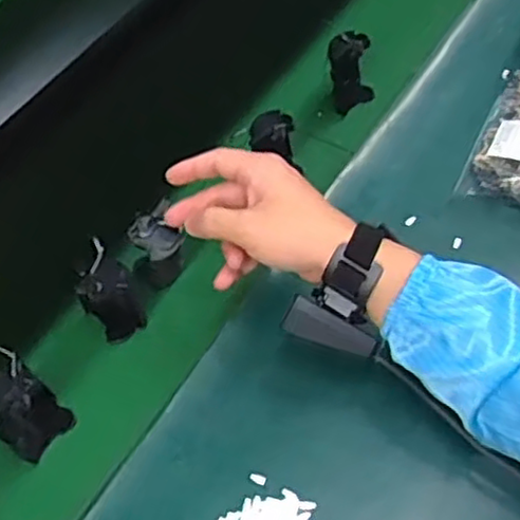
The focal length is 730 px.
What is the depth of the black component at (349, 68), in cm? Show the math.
Endpoints: (341, 32), (347, 113)
Real size ≈ 8.2 cm
Apparent size = √((347 − 341)² + (113 − 32)²) = 81 px
Distance = focal length × real size / apparent size = 730 × 8.2 / 81 = 73.9 cm
